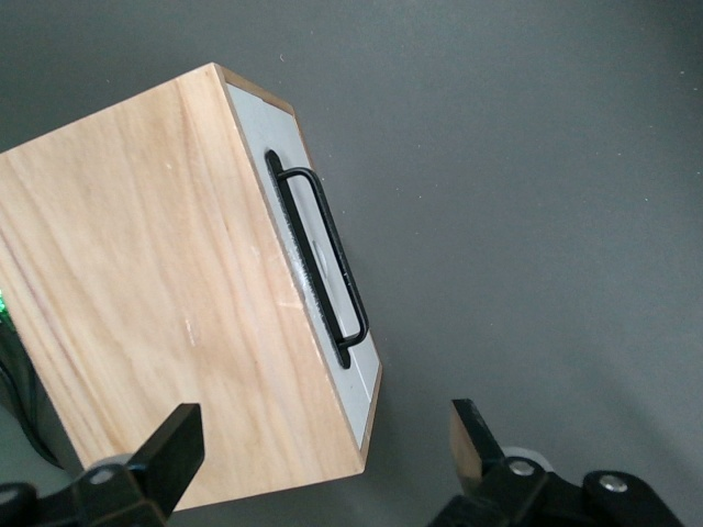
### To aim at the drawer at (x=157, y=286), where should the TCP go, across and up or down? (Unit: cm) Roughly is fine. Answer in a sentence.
Along its own axes, the gripper should go toward the drawer at (x=157, y=286) by 15cm to the left and 3cm up.

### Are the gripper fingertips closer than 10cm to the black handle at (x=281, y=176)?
no

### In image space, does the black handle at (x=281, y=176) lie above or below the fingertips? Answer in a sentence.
In the frame, the black handle at (x=281, y=176) is above the fingertips.

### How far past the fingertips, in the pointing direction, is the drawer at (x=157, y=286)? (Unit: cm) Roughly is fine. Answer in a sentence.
Along where the gripper points, the separation between its tips and the drawer at (x=157, y=286) is 18cm.

